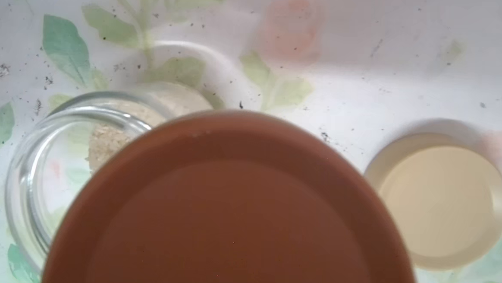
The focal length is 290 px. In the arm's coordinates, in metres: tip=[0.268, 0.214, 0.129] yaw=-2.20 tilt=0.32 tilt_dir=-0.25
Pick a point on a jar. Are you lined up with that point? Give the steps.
Jar: at (62, 159)
Spot straight below the gripper: (247, 156)
Error right in the image ~ -0.143 m
Error up in the image ~ -0.006 m
Image right, in the arm's axes = (cos(yaw), sin(yaw)) = (cos(-2.20), sin(-2.20)) = (-0.589, -0.808)
Image up, in the arm's axes = (-sin(yaw), cos(yaw)) = (0.808, -0.589)
Move = error right * image right + error up * image up = -0.143 * (-0.589, -0.808) + (-0.006) * (0.808, -0.589) = (0.079, 0.119) m
Goal = tip + move = (0.268, 0.214) + (0.079, 0.119) = (0.347, 0.333) m
Distance to move = sqrt(0.079**2 + 0.119**2) = 0.143 m
Lined up (within 0.02 m)? 0.143 >= 0.02, so no
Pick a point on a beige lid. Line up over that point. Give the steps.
Beige lid: at (441, 188)
Spot straight below the gripper: (247, 156)
Error right in the image ~ 0.123 m
Error up in the image ~ -0.008 m
Image right, in the arm's axes = (cos(yaw), sin(yaw)) = (cos(-2.20), sin(-2.20)) = (-0.589, -0.808)
Image up, in the arm's axes = (-sin(yaw), cos(yaw)) = (0.808, -0.589)
Move = error right * image right + error up * image up = 0.123 * (-0.589, -0.808) + (-0.008) * (0.808, -0.589) = (-0.079, -0.095) m
Goal = tip + move = (0.268, 0.214) + (-0.079, -0.095) = (0.189, 0.119) m
Distance to move = sqrt((-0.079)**2 + (-0.095)**2) = 0.124 m
Already lined up (within 0.02 m)? 0.124 >= 0.02, so no
